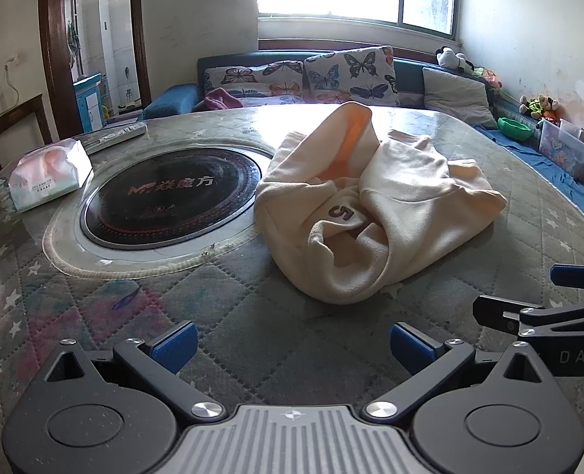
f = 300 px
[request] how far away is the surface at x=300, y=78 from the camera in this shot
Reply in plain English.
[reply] From where the picture was taken, the surface at x=300, y=78 is about 1670 millimeters away.
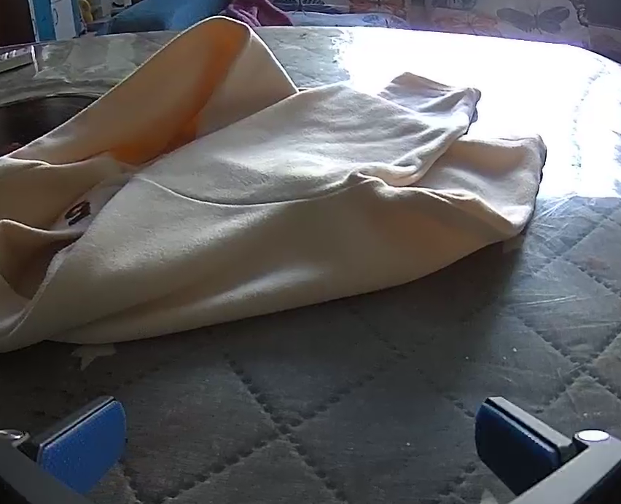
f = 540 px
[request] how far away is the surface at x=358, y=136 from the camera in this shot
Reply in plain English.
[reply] From where the picture was taken, the surface at x=358, y=136 is about 313 millimeters away.
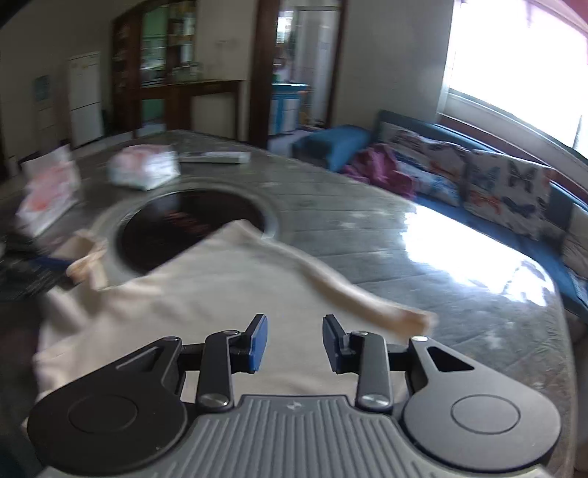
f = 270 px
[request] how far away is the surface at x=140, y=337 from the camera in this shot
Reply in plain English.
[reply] From where the picture was taken, the surface at x=140, y=337 is about 213 millimeters away.
